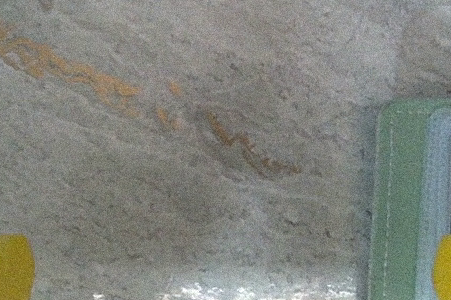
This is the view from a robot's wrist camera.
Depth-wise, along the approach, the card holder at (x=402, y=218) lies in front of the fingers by 23 millimetres.
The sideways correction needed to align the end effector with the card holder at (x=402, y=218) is 48 millimetres to the right.
